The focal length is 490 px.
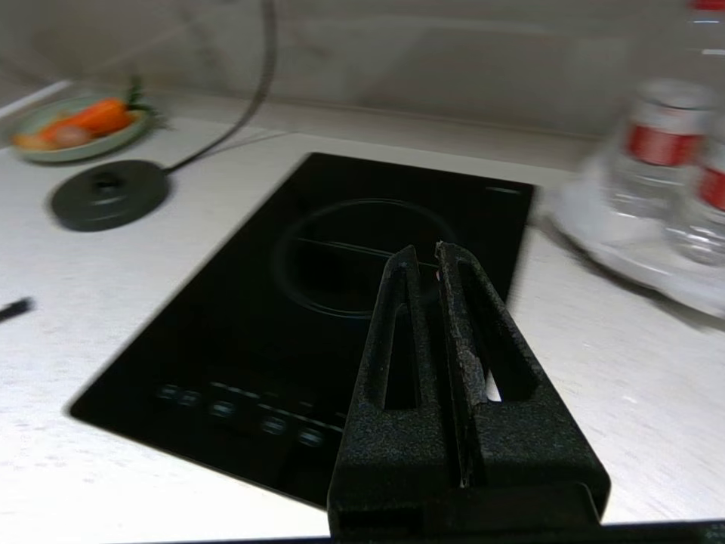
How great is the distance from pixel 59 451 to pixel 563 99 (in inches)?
23.62

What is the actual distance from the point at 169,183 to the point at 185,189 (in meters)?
0.021

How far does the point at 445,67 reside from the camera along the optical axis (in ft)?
1.955

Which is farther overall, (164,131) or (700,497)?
(164,131)

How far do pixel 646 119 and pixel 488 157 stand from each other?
0.214 m

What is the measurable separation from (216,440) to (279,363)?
7.6 cm

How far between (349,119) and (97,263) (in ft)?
1.190

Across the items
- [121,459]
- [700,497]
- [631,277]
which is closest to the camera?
[700,497]

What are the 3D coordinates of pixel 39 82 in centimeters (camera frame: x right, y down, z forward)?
(-50.6, -29.8, 80.8)

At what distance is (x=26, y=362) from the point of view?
444mm

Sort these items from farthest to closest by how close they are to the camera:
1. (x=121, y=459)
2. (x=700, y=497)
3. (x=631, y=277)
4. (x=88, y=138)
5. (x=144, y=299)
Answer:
(x=88, y=138) > (x=144, y=299) > (x=631, y=277) > (x=121, y=459) > (x=700, y=497)

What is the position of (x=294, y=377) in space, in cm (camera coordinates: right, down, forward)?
(-5.4, 8.4, 39.6)

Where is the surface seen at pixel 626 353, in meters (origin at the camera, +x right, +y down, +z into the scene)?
(0.217, 0.068, 0.388)

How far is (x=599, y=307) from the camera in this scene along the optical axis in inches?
16.83

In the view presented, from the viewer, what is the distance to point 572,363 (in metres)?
0.387

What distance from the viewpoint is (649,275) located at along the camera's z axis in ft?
1.353

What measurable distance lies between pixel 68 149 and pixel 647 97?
0.698 m

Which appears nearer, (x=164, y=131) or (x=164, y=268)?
(x=164, y=268)

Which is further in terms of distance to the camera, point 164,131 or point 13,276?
point 164,131

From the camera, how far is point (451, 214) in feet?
1.780

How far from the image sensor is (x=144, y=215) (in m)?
0.594

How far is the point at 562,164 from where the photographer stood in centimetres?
59.0

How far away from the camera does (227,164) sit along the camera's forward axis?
669 mm
